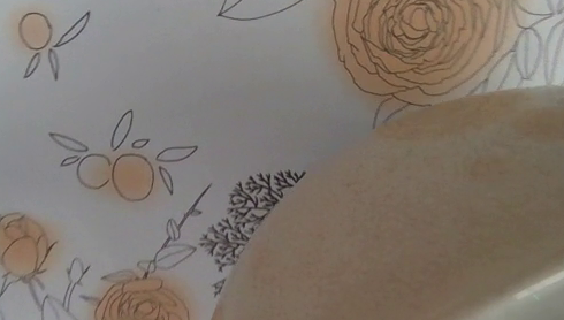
### If I'm looking through this camera, how far away is the point at (281,131)? A rough figure will do. Don't use digits.
One hundred twenty-four millimetres.

### Check: the point at (145,138) nearer than 55 millimetres to camera?
No.

### From the point at (379,74), how far is the point at (295,284)? A rough figure will do. Don't use digits.
Seventy-one millimetres.

### Say how far the point at (104,162) is from the point at (230,233). A rough figure will do. Don't use digits.
Thirty-eight millimetres.

### Depth to the point at (295,284), please. A rough figure will do. Don't use digits.
Sixty-six millimetres.

